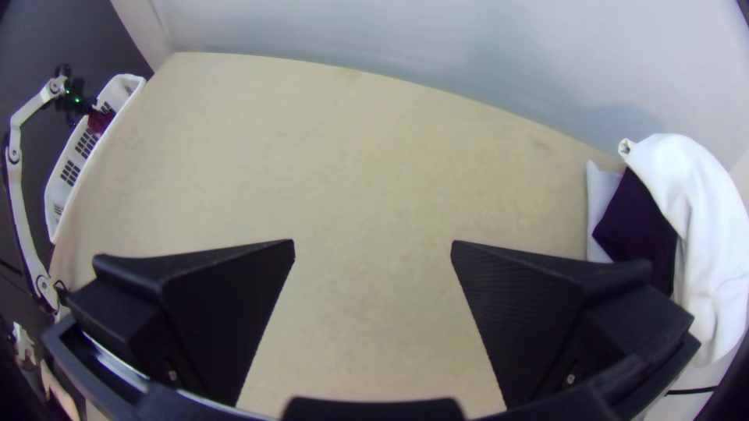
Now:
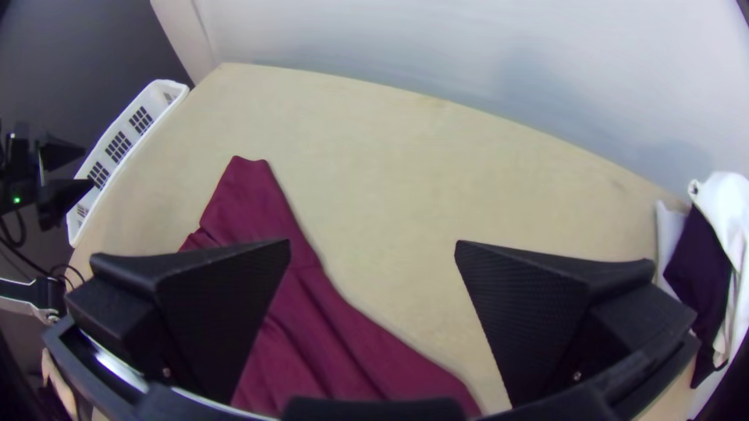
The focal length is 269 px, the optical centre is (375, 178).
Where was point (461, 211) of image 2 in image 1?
[368, 173]
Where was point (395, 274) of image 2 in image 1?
[308, 230]
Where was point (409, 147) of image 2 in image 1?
[327, 118]
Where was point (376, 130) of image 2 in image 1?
[300, 105]
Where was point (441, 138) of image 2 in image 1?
[357, 108]
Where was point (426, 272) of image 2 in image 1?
[335, 227]
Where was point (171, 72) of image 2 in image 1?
[131, 60]
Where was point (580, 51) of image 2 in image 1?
[504, 18]
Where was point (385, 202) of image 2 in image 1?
[302, 168]
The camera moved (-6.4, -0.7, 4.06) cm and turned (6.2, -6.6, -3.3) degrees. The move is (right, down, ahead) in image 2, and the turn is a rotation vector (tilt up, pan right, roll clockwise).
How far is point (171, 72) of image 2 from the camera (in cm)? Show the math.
In image 1: (131, 60)
Lens distortion: too large to triangulate
Depth ~ 115.8 cm
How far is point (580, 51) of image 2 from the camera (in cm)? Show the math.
In image 1: (504, 18)
Lens distortion: too large to triangulate
Depth ~ 29.1 cm
